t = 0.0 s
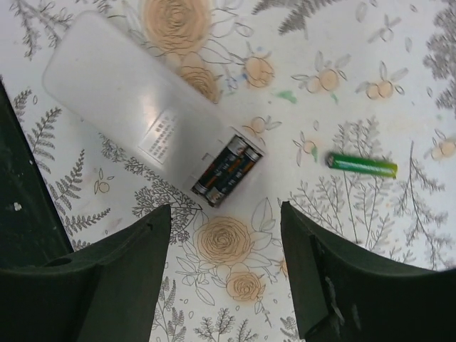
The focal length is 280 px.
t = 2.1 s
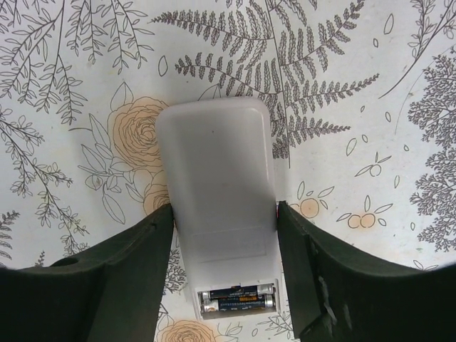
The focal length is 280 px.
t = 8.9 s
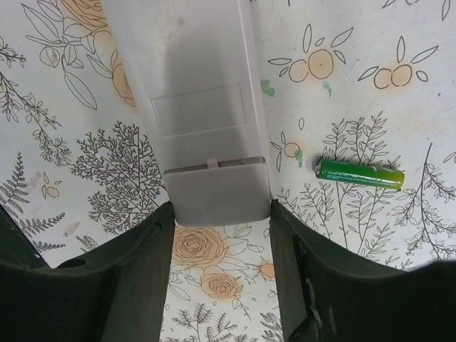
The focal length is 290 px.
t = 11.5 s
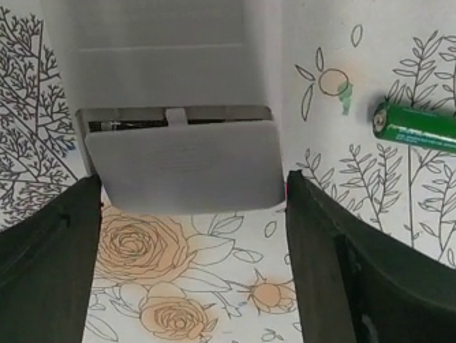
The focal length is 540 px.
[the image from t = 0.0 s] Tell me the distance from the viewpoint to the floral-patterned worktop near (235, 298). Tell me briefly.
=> Depth: 21.4 centimetres.
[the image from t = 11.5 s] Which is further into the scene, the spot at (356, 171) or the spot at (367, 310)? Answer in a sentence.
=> The spot at (356, 171) is deeper.
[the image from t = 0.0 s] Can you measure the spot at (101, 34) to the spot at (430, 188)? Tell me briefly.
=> About 22.9 centimetres.
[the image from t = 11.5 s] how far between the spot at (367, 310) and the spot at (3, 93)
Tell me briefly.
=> ~11.4 centimetres
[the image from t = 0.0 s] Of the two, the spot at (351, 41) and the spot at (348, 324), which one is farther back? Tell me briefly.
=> Looks like the spot at (351, 41).
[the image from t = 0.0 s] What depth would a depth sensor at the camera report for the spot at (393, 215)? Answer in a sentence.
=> I'd estimate 19.7 centimetres.
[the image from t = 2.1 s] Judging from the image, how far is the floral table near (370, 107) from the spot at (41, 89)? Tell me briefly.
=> Straight line: 16.6 centimetres.
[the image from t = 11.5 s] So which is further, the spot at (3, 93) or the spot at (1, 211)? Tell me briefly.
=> The spot at (1, 211), I'd say.
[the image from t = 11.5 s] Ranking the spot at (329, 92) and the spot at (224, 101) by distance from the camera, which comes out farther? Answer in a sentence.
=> It's the spot at (329, 92).
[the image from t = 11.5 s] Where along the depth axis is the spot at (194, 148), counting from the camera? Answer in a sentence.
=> The spot at (194, 148) sits about 13.3 centimetres away.
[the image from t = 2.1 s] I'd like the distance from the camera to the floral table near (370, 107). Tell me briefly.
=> Maybe 14.3 centimetres.
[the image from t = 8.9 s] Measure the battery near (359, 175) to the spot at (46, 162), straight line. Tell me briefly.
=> Roughly 16.7 centimetres in a straight line.
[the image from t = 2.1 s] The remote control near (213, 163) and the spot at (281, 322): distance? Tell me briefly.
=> ~12.8 centimetres
